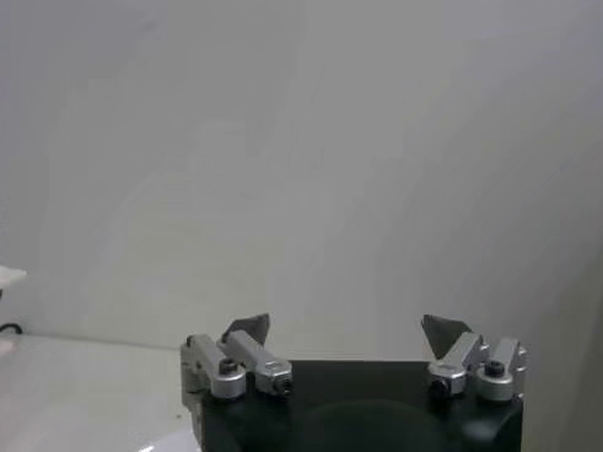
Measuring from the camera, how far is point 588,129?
53.1cm

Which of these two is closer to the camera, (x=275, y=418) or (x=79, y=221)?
(x=275, y=418)

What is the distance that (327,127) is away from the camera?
0.561 meters

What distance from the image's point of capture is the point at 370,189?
0.571 metres

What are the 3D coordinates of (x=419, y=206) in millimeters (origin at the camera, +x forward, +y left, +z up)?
(570, -171, 27)

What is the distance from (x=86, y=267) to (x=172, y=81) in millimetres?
305

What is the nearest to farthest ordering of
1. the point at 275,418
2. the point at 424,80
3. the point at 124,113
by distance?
the point at 275,418 < the point at 424,80 < the point at 124,113

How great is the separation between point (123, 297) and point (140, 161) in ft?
0.685

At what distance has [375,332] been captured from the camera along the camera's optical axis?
60.8cm

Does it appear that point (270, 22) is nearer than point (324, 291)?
Yes

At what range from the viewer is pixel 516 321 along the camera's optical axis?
0.587 meters

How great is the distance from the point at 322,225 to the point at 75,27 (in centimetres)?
43.7

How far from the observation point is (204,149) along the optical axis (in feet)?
1.914

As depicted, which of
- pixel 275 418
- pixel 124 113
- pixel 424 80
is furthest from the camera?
pixel 124 113

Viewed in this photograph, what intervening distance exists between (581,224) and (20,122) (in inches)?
32.53

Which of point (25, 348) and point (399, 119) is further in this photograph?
point (25, 348)

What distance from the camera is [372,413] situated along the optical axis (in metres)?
0.130

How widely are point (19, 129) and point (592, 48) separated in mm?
811

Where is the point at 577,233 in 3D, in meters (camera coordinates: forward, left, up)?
(0.557, -0.404, -0.012)

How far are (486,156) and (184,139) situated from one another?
42.9cm

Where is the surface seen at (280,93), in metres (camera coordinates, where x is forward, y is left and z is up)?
(0.560, 0.028, 0.182)

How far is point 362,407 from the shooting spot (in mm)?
133

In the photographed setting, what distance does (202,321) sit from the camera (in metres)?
0.626
